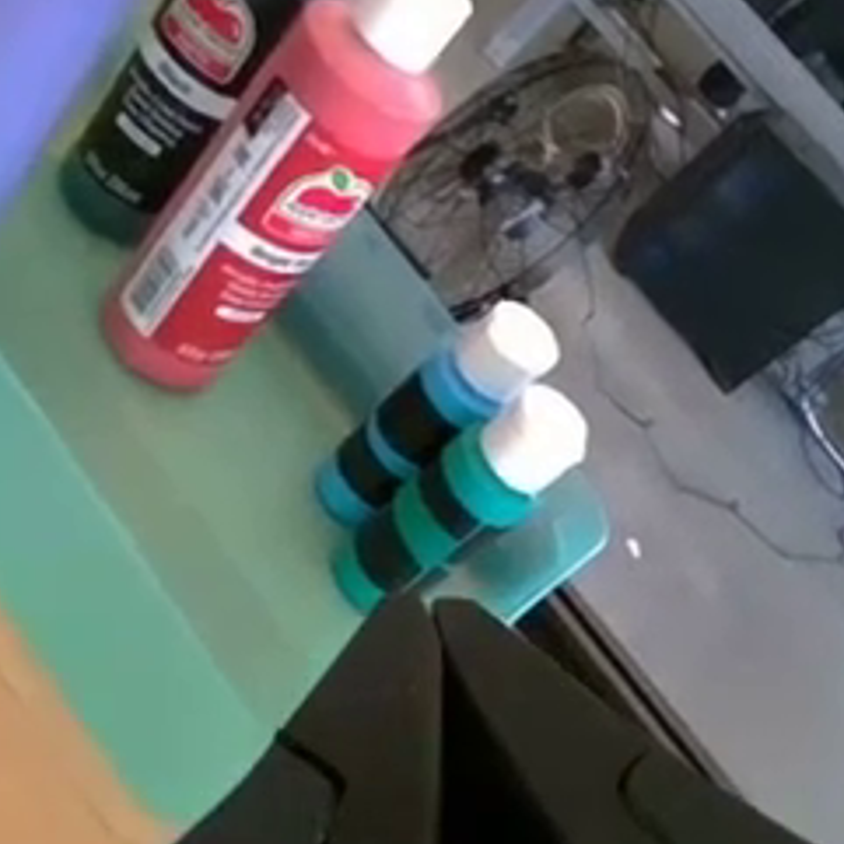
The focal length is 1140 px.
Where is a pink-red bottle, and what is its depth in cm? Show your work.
Location: (341, 106)
Opposite edges: (230, 119), (347, 219)
Size in the image = √((347 - 230)² + (219 - 119)²) = 154 px
Real size ≈ 4.6 cm
Depth = focal length · real size / size in the image = 1140 · 4.6 / 154 = 34.1 cm
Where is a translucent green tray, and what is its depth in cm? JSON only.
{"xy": [162, 632], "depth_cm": 27.3}
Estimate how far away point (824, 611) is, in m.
2.411
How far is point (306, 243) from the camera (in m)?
0.358
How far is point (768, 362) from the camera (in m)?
2.713
